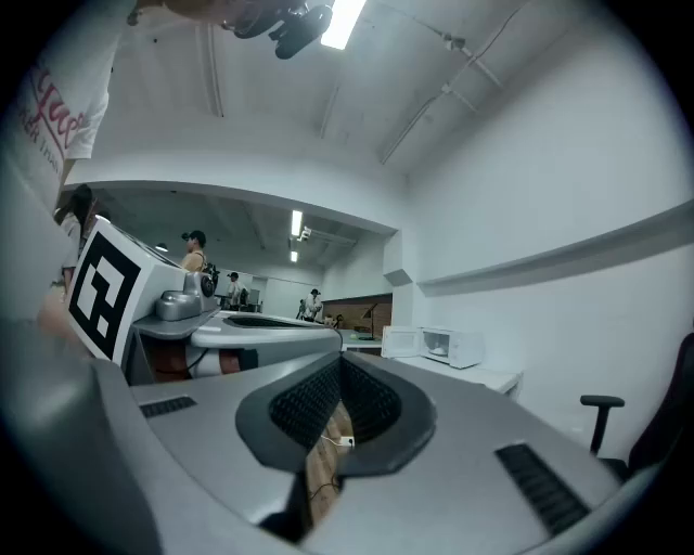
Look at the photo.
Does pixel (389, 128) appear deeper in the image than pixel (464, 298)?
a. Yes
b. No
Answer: a.
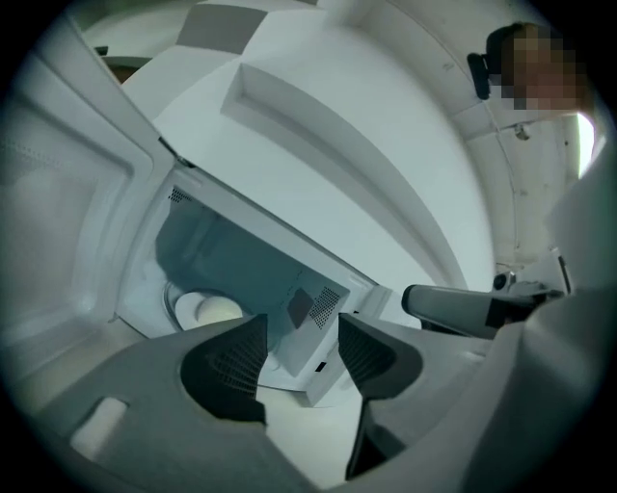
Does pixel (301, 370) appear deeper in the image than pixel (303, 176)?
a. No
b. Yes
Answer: a.
